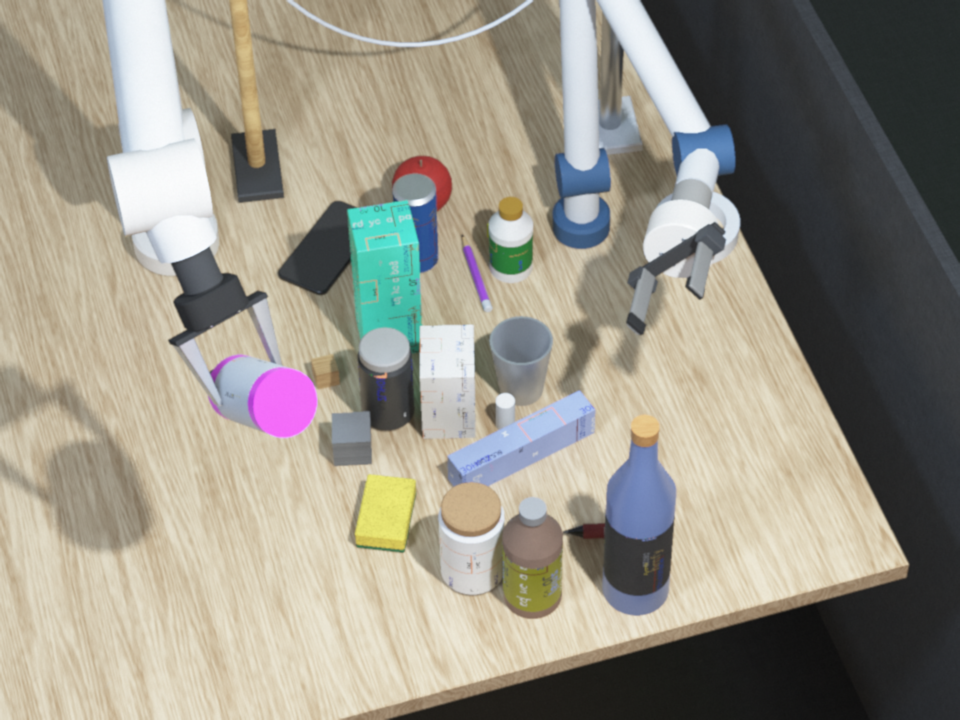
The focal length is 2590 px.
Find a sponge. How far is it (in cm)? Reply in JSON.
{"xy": [385, 513], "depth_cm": 298.1}
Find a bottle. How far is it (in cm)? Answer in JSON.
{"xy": [532, 561], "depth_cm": 283.2}
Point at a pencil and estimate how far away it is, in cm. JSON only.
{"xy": [476, 276], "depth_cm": 323.2}
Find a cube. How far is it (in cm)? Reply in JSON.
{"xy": [325, 371], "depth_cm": 311.7}
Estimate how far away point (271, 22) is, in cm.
354.1
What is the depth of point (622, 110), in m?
3.40
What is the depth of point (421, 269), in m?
3.24
